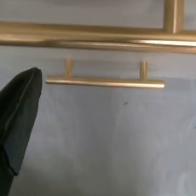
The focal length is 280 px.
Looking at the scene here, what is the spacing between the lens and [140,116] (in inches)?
20.67

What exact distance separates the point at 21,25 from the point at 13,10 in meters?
0.06

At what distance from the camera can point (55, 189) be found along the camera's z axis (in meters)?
0.56

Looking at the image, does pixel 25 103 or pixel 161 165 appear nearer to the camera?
pixel 25 103

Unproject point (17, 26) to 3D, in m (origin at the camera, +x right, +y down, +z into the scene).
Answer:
(-0.039, -0.035, 0.139)

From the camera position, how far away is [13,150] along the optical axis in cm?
9.8

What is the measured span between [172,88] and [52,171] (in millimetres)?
282

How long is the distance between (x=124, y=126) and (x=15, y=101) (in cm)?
43.7

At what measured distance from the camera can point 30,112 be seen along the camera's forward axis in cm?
11.6

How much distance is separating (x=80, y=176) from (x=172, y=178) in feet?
0.58

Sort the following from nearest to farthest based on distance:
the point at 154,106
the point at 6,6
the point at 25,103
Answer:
the point at 25,103 < the point at 6,6 < the point at 154,106

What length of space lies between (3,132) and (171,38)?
90 mm

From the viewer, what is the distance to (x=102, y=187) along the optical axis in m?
0.55

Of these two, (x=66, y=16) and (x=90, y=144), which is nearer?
(x=66, y=16)

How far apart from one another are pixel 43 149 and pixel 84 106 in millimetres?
120

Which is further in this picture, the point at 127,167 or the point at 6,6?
the point at 127,167

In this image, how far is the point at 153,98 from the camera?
20.39 inches

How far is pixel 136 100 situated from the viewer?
521mm

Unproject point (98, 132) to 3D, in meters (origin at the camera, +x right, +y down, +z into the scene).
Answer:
(0.002, 0.065, 0.539)

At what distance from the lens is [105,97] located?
52.8cm

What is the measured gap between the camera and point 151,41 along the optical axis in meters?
0.14

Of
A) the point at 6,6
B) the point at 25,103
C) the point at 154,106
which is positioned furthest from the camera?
the point at 154,106

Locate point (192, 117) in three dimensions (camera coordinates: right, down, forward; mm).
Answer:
(179, 36, 516)
